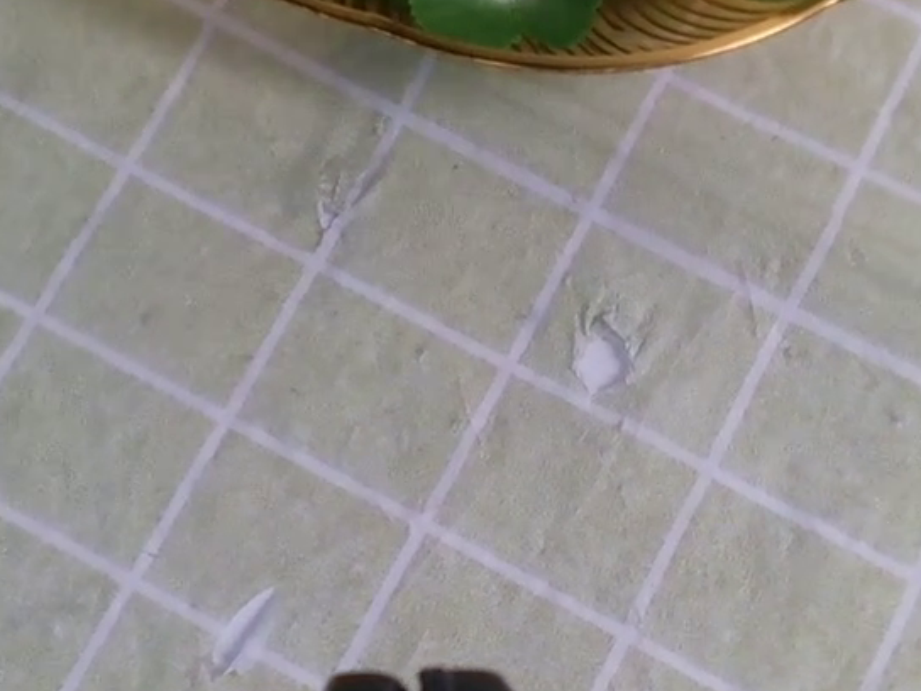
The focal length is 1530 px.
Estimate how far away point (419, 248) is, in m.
0.340
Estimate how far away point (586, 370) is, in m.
0.333
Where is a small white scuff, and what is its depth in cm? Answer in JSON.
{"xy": [244, 629], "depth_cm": 31.9}
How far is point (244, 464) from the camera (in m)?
0.328
